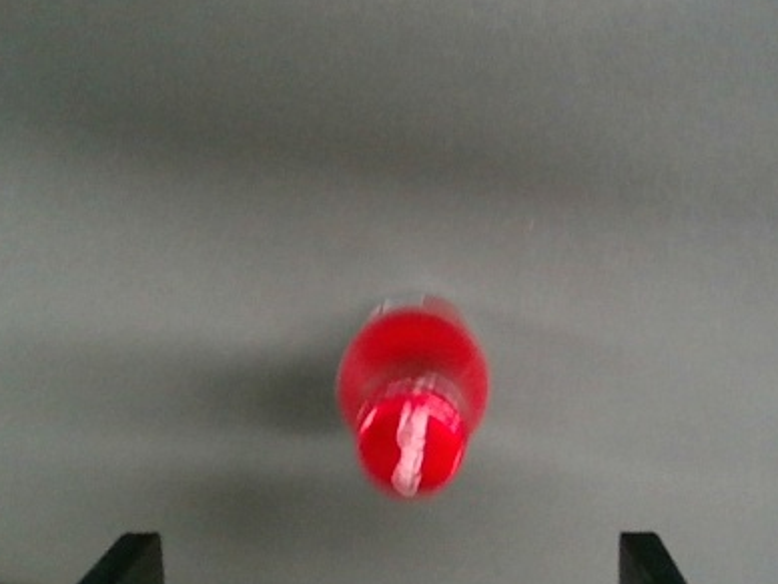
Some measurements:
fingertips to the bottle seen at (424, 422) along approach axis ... 0.058 metres
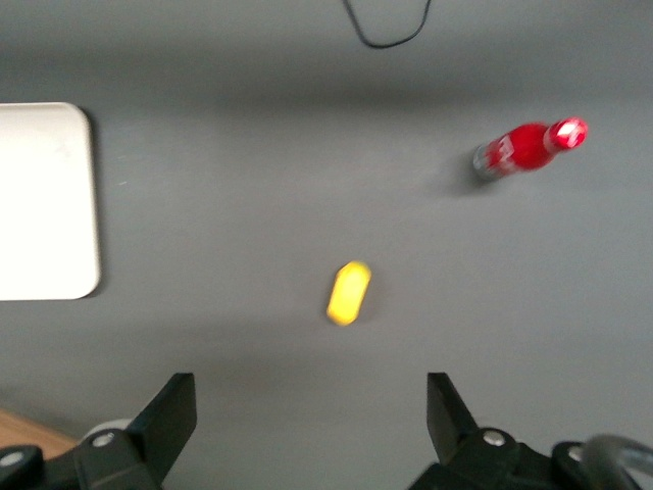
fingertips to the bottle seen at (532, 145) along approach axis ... 0.258 metres
